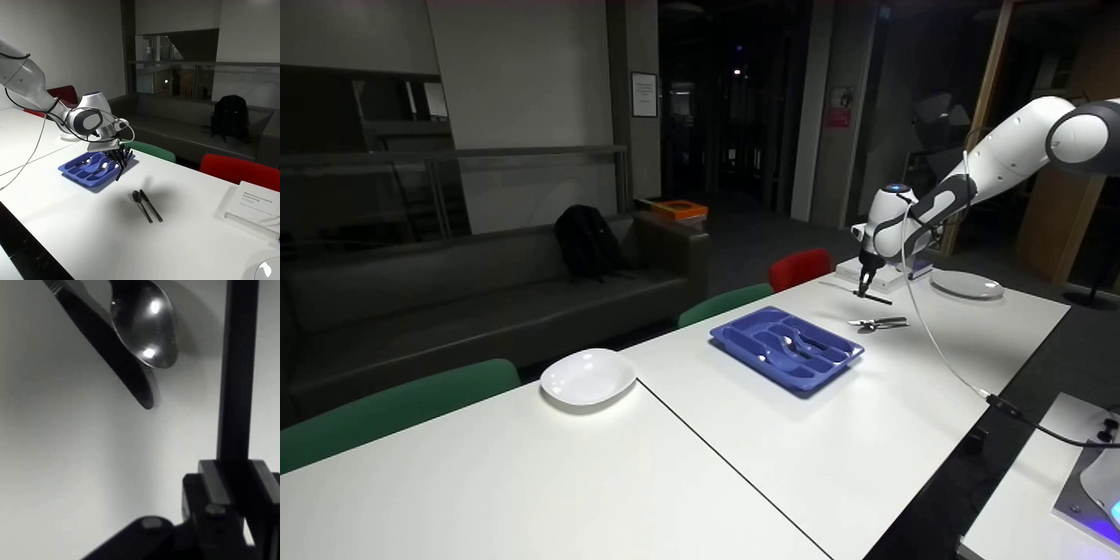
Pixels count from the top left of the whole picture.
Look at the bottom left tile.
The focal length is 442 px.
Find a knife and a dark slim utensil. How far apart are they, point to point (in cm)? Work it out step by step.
Knife: at (105, 341), depth ≈ 29.6 cm
Dark slim utensil: at (241, 339), depth ≈ 15.6 cm
Offset in the image plane ≈ 6.8 cm
Depth offset = 29.6 − 15.6 = 14.0 cm
Straight-line distance = √(offset in the image plane² + depth offset²) = √(6.8² + 14.0²) = 15.6 cm
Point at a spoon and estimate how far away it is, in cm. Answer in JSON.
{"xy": [141, 318], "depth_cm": 26.9}
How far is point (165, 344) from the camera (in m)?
0.268
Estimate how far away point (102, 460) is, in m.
0.346
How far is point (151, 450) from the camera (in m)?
0.330
